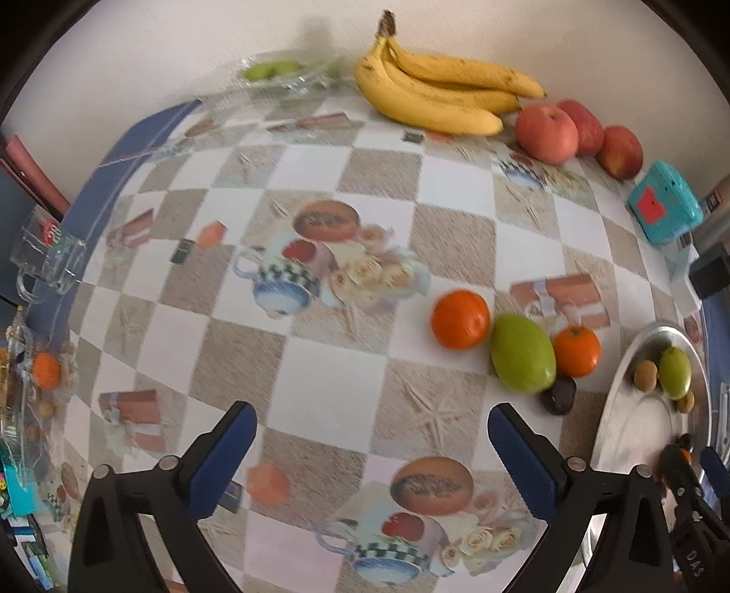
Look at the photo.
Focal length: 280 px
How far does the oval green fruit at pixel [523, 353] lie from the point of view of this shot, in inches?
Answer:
5.5in
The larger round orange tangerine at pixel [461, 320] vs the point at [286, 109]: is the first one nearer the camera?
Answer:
yes
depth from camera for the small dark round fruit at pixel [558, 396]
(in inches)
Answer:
5.6in
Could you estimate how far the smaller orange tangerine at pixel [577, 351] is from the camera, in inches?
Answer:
5.5in
